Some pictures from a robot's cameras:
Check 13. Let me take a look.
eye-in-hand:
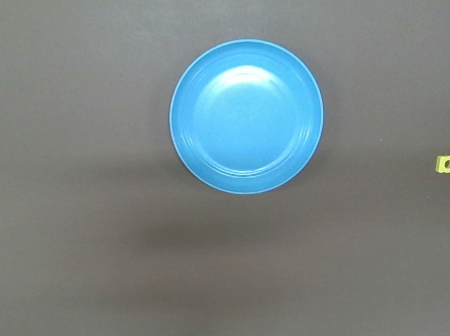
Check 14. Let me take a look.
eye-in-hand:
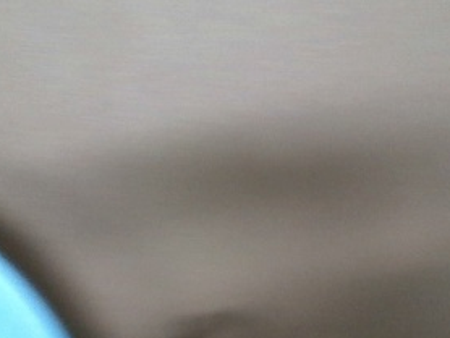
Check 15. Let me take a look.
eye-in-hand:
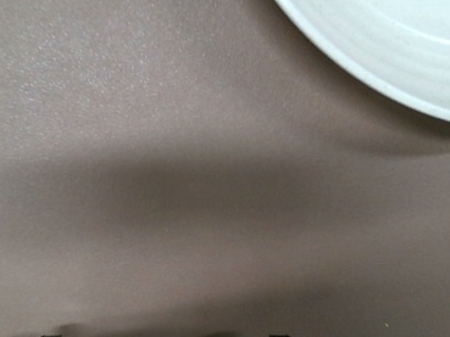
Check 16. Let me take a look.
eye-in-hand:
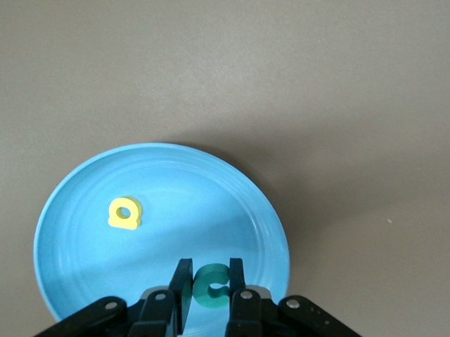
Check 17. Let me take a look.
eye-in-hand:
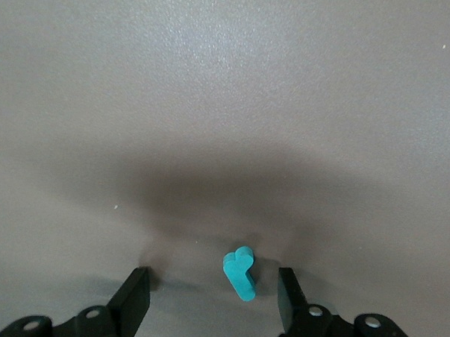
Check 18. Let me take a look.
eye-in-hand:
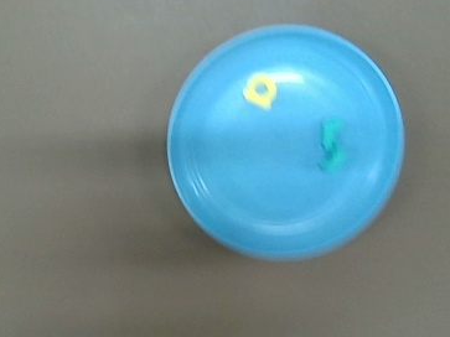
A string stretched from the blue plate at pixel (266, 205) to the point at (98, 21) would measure 21.5 cm.
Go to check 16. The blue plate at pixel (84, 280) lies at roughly 22.7 cm from the camera.
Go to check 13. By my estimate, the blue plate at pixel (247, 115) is 52.8 cm from the camera.
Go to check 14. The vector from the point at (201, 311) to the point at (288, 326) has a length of 3.0 cm.
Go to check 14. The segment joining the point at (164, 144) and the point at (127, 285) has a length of 4.9 cm.
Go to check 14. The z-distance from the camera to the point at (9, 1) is 19.8 cm.
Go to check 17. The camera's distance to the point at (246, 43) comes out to 13.0 cm.
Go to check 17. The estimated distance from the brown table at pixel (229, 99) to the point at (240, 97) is 0.5 cm.
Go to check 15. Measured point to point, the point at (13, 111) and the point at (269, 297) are 10.8 cm apart.
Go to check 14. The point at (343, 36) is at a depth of 19.7 cm.
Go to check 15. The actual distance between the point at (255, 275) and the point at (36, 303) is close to 7.6 cm.
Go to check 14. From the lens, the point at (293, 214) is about 20.4 cm away.
